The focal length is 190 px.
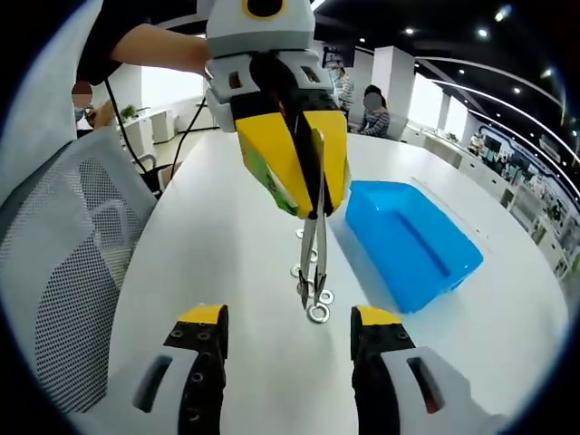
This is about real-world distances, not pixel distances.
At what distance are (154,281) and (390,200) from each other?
31.9cm

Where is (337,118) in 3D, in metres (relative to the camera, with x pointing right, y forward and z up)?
(0.022, 0.080, 0.049)

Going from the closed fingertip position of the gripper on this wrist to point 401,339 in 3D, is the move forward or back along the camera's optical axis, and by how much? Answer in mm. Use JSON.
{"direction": "back", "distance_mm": 61}

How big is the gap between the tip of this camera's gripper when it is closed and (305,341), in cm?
3.1

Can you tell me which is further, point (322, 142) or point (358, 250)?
point (358, 250)

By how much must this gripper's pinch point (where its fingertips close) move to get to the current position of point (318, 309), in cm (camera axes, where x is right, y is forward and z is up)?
(1.9, 2.4, -1.3)

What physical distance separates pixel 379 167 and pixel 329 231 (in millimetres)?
321

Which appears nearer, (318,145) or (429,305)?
(318,145)

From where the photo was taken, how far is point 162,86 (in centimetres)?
285.7

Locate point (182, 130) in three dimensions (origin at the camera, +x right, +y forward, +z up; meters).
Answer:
(-2.585, 3.671, 2.181)

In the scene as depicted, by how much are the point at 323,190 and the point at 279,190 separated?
0.66 inches

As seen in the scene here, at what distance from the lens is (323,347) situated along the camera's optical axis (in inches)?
4.80

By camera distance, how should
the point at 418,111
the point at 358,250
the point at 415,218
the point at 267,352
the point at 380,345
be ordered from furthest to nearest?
the point at 418,111
the point at 415,218
the point at 358,250
the point at 267,352
the point at 380,345

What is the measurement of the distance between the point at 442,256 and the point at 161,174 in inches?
32.85

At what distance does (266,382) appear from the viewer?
97 millimetres

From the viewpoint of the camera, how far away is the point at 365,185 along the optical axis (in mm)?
233

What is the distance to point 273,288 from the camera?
0.535ft

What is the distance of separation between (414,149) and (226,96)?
1045 mm

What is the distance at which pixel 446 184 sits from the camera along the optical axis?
44.6cm

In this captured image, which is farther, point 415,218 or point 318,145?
point 415,218

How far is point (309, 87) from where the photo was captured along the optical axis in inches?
3.44

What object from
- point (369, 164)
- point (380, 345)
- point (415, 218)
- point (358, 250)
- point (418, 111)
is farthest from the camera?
point (418, 111)

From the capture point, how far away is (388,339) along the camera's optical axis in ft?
0.220

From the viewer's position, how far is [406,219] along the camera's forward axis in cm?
25.8

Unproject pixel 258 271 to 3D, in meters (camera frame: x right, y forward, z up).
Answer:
(-0.031, 0.177, -0.048)

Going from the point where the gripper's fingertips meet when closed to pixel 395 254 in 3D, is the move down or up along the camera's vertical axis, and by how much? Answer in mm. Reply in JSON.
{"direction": "up", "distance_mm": 31}

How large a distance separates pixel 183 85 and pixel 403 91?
16.328ft
